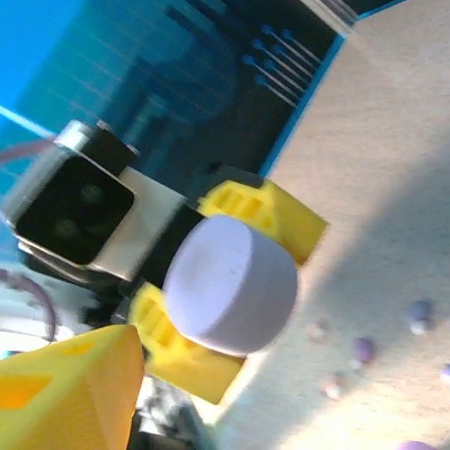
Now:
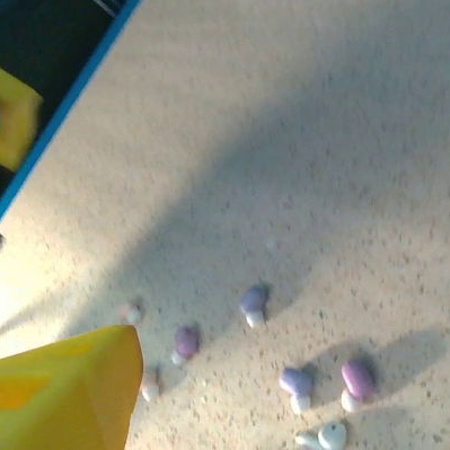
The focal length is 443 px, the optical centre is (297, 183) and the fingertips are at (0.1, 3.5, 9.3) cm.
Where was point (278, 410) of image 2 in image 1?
[441, 403]
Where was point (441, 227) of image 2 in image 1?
out of view
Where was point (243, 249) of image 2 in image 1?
[408, 274]
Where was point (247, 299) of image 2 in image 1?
[412, 313]
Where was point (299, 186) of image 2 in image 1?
out of view
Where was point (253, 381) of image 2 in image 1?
[418, 380]
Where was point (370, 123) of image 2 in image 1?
out of view
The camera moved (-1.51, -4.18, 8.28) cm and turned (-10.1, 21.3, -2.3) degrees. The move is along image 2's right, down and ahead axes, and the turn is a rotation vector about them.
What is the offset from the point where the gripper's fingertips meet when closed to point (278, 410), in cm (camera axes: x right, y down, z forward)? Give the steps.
In image 1: (441, 403)
Lens distortion: small
With the camera's turn undone = (441, 403) rotated by (10.1, -21.3, 2.3) degrees = (261, 307)
Parallax in y = 307 - 410 = -103 px
Pixels from centre = 307 - 183 = 124 px
Depth = (focal length * move down - pixels from centre * move ahead) / parallax = (443 * (-4.18) - 124 * 8.28) / (-103) = (-1851.74 - 1026.72) / (-103) = -2878.46 / (-103) = 27.9 cm
Right of the camera: about -1.2 cm
Down from the camera: about 14.4 cm
From the fingertips = (right, down, depth) - fingertips = (-1.2, 14.4, 27.9) - (0.1, 3.5, 9.3) = (-1.3, 10.9, 18.6) cm
If I closed now, would that point be between the fingertips? no
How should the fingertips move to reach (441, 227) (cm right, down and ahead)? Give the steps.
In image 1: out of view, so can't triangulate
Estimated depth: about 27.5 cm
Right of the camera = (x - centre x) * depth / focal length = (441 - 297) * 27.5 / 443 = 8.9 cm
Down from the camera = (y - centre y) * depth / focal length = (227 - 183) * 27.5 / 443 = 2.7 cm
From the fingertips = (right, down, depth) - fingertips = (8.9, 2.7, 27.5) - (0.1, 3.5, 9.3) = (8.8, -0.8, 18.2) cm
If I closed now, would that point be between the fingertips? no
